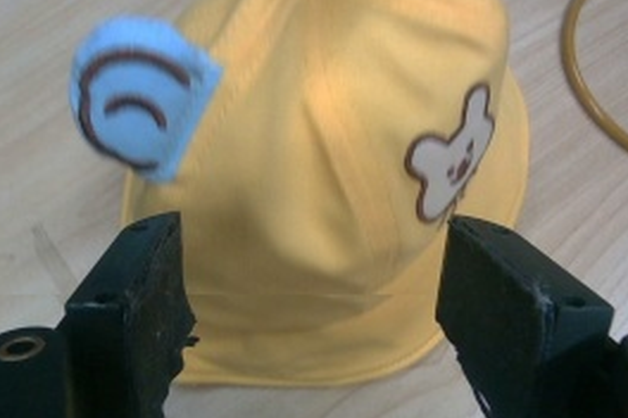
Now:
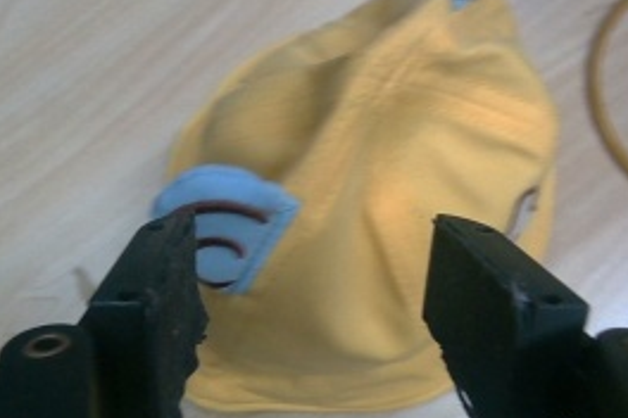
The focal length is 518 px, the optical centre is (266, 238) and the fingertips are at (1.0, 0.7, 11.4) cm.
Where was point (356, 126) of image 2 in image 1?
out of view
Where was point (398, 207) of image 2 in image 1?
[339, 98]
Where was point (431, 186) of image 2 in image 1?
[375, 79]
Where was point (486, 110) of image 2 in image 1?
out of view
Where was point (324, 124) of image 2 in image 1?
out of view
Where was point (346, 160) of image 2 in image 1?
[271, 25]
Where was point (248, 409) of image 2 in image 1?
[200, 382]
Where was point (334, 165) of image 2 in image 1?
[258, 28]
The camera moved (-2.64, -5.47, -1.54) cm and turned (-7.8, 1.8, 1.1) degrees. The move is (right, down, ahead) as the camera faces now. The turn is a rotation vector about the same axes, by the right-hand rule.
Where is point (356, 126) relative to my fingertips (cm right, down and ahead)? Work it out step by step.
Same point in image 1: out of view, so can't triangulate
Depth by eye: about 14.5 cm
Right of the camera = (x - centre x) * depth / focal length = (356 - 266) * 14.5 / 518 = 2.5 cm
Down from the camera = (y - centre y) * depth / focal length = (126 - 238) * 14.5 / 518 = -3.1 cm
From the fingertips = (right, down, depth) - fingertips = (2.5, -3.1, 14.5) - (1.0, 0.7, 11.4) = (1.5, -3.8, 3.1) cm
Between the fingers? no
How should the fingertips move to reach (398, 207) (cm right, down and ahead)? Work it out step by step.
Same point in image 1: (339, 98)
Lens distortion: small
With the camera's turn undone = (339, 98) rotated by (7.8, -1.8, -1.1) degrees = (322, 18)
Shift in y = 18 - 207 = -189 px
Pixels from centre = 18 - 238 = -220 px
Depth = (focal length * move down - pixels from centre * move ahead) / shift = (518 * (-5.47) - (-220) * (-1.54)) / (-189) = (-2833.46 - 338.8) / (-189) = -3172.26 / (-189) = 16.8 cm
Right of the camera = (x - centre x) * depth / focal length = (398 - 266) * 16.8 / 518 = 4.3 cm
Down from the camera = (y - centre y) * depth / focal length = (207 - 238) * 16.8 / 518 = -1.0 cm
From the fingertips = (right, down, depth) - fingertips = (4.3, -1.0, 16.8) - (1.0, 0.7, 11.4) = (3.3, -1.7, 5.4) cm
Between the fingers? no
